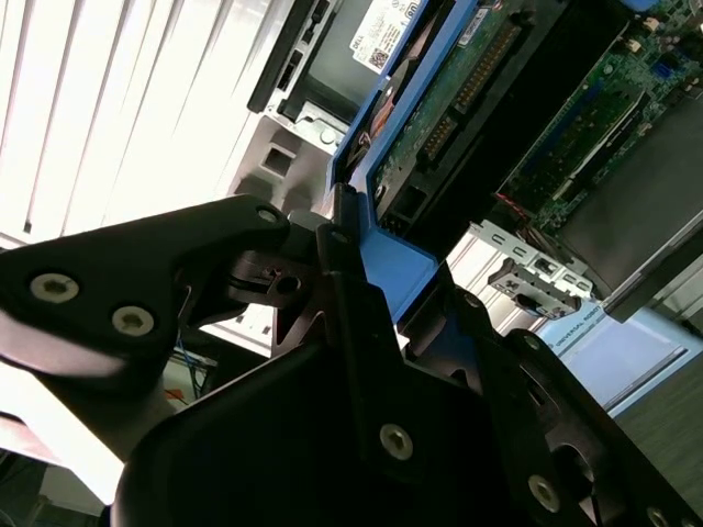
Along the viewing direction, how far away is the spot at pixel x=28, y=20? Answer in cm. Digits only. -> 41.1
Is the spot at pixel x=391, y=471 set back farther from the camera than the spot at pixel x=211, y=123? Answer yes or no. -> No
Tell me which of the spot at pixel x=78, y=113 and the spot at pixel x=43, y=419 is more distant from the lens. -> spot at pixel x=78, y=113
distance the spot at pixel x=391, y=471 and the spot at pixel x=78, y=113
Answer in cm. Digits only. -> 52.4
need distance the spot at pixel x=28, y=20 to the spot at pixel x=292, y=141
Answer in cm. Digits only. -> 27.2
